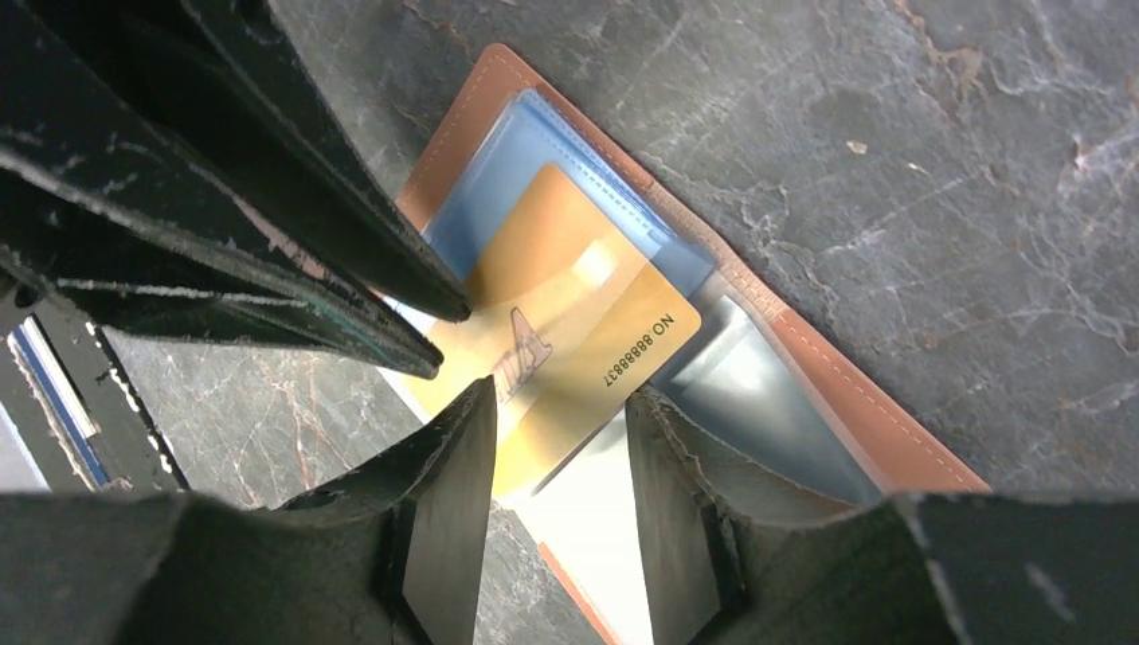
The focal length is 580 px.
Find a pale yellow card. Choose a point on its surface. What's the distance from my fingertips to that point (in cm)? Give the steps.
Where the fingertips would meet: pixel (560, 390), depth ≈ 15.0 cm
Pale yellow card: pixel (579, 323), depth ≈ 14.6 cm
Forward = object depth - fingertip depth = 14.6 - 15.0 = -0.4 cm
Right of the fingertips ≈ 0.5 cm
Down from the fingertips ≈ -1.7 cm
Distance = √(forward² + right² + down²) = √((-0.4)² + 0.5² + (-1.7)²) = 1.8 cm
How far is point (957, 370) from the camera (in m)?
0.123
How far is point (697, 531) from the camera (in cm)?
6.6
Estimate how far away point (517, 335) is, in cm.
15.5
